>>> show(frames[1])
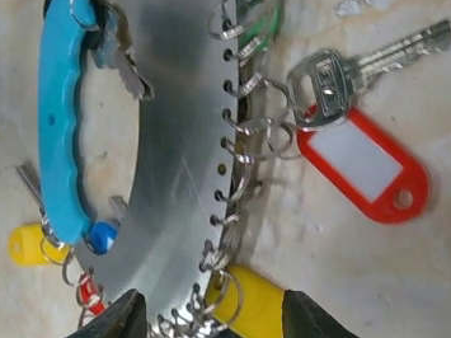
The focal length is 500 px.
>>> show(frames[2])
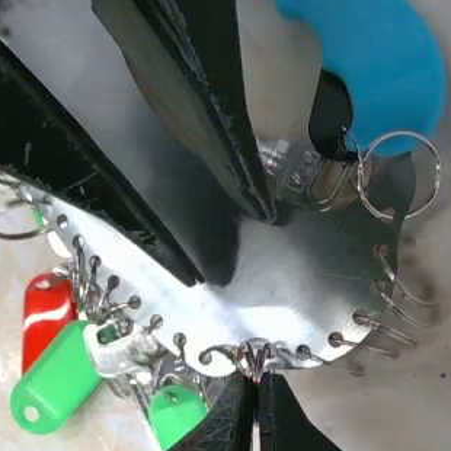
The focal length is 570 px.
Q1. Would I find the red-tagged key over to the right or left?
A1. left

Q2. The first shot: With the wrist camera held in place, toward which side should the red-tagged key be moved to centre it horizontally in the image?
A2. left

